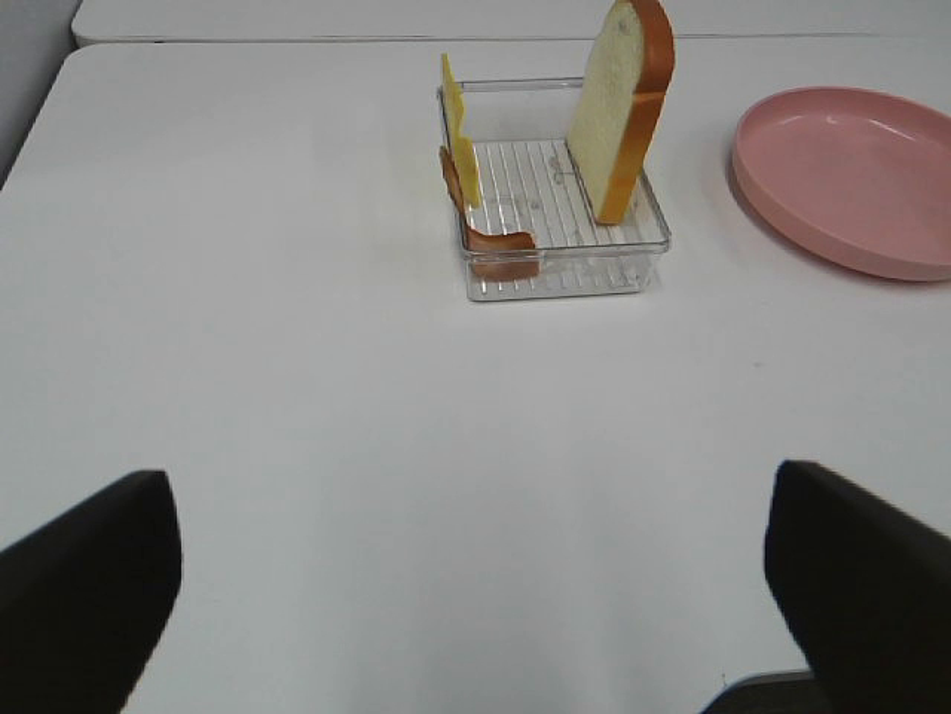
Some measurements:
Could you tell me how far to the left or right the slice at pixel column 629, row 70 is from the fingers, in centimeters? right 10.5 cm
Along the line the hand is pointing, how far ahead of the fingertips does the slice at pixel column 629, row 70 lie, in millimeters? 392 mm
